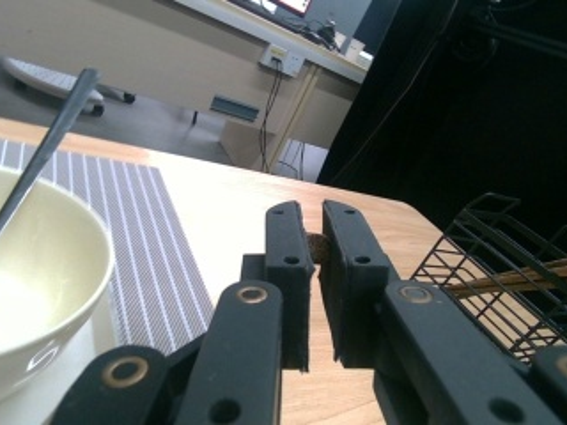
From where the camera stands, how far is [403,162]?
167.5 cm

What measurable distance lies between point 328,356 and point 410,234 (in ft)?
1.161

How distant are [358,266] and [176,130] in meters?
2.192

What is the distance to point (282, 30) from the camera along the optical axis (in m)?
1.481

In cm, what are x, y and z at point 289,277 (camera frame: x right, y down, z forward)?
(0.1, 1.3, 7.6)

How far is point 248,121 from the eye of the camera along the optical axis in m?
1.644

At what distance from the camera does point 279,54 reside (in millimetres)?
1502

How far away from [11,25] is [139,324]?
1.309 meters

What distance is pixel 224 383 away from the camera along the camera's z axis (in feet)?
0.165

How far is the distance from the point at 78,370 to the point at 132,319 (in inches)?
1.85

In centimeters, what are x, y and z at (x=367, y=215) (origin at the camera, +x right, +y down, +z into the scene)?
(12.7, 0.4, 58.6)

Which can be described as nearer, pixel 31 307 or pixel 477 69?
pixel 31 307

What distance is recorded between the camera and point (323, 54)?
1.588 m

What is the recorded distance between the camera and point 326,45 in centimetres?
174.2

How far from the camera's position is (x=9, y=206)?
0.183 m

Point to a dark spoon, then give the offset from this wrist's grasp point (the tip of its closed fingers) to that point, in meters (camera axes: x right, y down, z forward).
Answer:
[2, 216], offset (-0.142, -0.005, 0.067)

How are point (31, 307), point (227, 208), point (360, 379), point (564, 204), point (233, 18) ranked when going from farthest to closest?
1. point (233, 18)
2. point (564, 204)
3. point (227, 208)
4. point (360, 379)
5. point (31, 307)

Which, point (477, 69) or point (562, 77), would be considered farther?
point (477, 69)
